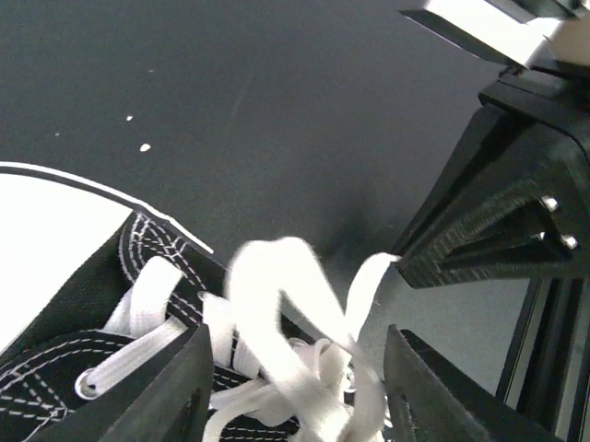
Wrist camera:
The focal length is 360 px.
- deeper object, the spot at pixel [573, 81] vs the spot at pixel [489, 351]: spot at pixel [489, 351]
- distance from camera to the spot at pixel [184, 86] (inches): 7.6
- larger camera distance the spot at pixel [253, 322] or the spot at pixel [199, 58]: spot at pixel [199, 58]
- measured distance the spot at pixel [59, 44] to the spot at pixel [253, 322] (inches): 6.7
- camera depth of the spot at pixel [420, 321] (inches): 7.7
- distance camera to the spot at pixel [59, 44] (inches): 6.9
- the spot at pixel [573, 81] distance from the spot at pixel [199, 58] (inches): 6.9
